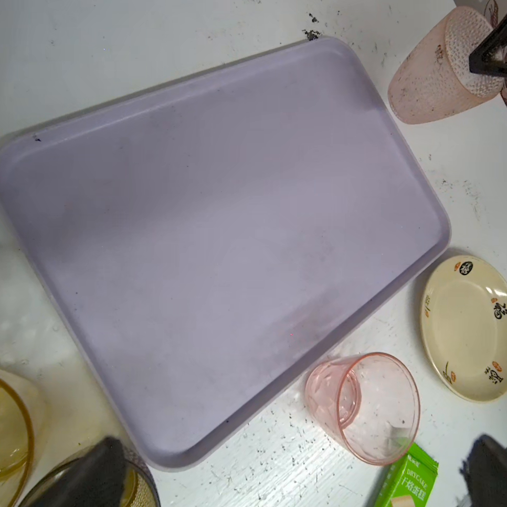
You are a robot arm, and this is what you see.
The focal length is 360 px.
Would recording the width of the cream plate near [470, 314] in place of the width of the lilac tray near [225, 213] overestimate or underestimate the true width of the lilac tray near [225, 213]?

Underestimate

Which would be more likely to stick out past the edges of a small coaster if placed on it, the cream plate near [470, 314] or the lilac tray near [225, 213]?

The lilac tray

